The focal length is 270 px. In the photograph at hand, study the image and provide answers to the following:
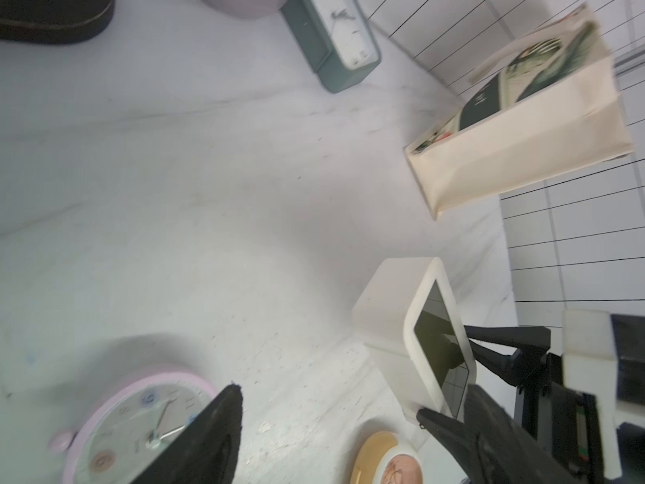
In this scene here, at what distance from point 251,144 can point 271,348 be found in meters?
0.192

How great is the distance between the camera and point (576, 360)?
12.4cm

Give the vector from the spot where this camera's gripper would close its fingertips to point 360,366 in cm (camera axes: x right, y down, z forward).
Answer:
(3.9, 9.1, 23.2)

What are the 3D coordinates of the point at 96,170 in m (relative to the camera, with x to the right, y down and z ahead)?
(-0.161, -0.048, 0.212)

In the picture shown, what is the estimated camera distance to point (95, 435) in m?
0.172

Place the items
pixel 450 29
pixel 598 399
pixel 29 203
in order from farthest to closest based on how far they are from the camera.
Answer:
pixel 450 29, pixel 29 203, pixel 598 399

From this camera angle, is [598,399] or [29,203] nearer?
[598,399]

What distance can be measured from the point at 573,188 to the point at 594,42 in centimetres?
45.5

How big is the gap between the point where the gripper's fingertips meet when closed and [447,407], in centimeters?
13.2

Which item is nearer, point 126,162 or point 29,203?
point 29,203

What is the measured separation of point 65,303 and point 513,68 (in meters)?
0.555

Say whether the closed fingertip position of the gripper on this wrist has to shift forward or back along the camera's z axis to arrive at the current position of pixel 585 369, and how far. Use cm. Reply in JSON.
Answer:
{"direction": "forward", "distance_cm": 2.7}

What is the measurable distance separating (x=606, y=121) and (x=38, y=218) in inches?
21.53

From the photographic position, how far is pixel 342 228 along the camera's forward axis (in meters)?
0.342

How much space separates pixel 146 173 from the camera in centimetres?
22.9

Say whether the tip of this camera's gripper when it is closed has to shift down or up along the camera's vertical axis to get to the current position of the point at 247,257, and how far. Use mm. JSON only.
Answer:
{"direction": "up", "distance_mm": 36}

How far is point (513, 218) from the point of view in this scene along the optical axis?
0.719 meters

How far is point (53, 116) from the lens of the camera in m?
0.203

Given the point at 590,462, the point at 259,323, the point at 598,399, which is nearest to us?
the point at 598,399

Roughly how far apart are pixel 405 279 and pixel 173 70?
260mm

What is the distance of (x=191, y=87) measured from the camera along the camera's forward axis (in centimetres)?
26.0

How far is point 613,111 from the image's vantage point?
29.0 cm

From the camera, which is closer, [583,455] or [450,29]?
[583,455]

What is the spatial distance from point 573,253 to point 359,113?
62.2cm

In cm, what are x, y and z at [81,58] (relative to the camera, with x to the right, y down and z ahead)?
(-17.5, -12.6, 21.7)

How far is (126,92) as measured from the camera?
0.755 ft

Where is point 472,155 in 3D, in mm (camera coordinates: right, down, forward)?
(232, -124, 398)
